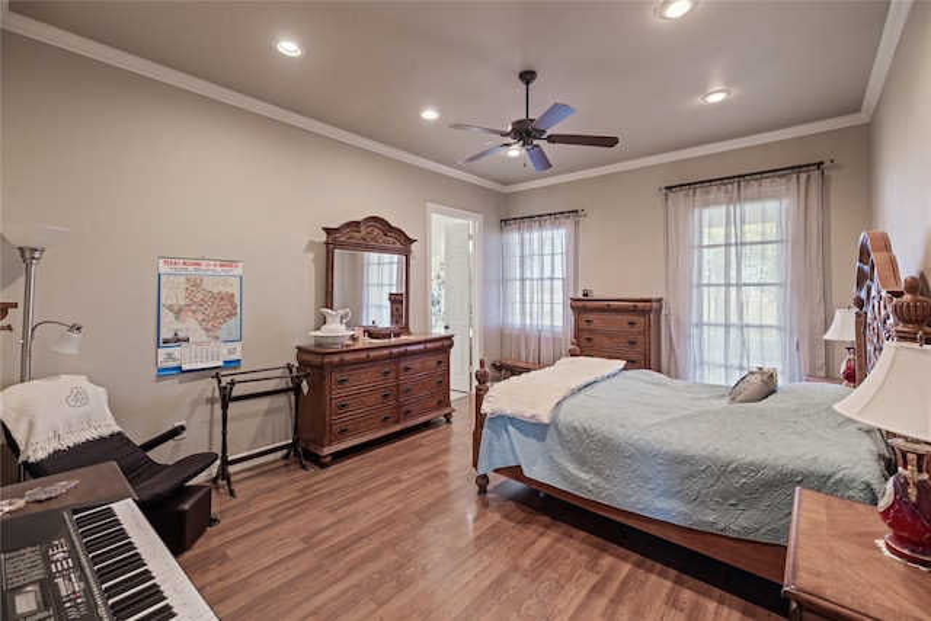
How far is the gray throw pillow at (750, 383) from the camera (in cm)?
256.1
